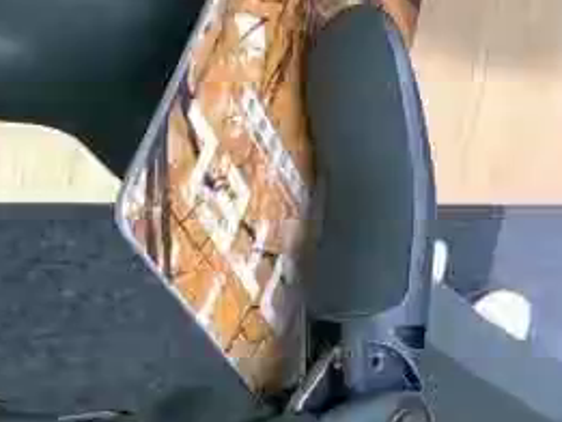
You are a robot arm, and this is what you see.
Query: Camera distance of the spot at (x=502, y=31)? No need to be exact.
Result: Approx. 47 centimeters
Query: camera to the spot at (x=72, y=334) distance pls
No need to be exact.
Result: Approx. 122 centimeters
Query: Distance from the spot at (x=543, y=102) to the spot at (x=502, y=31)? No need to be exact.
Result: Approx. 6 centimeters
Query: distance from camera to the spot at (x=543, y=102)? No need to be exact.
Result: Approx. 51 centimeters
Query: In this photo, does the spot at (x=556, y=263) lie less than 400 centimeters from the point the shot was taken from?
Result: Yes
